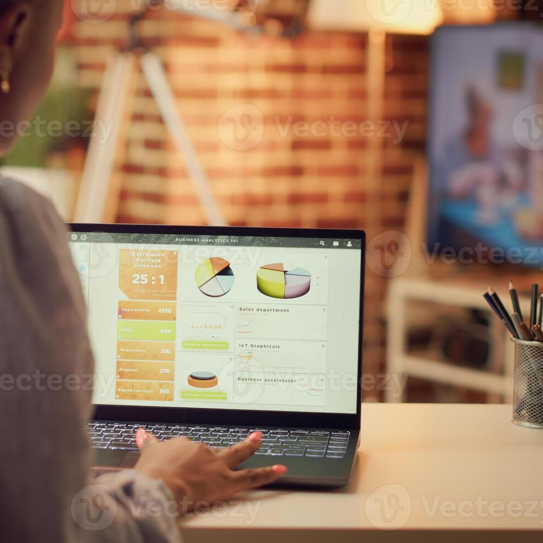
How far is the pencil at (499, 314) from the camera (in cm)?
288.0
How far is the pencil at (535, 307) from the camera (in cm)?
287.1
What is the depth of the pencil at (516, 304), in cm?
287.2
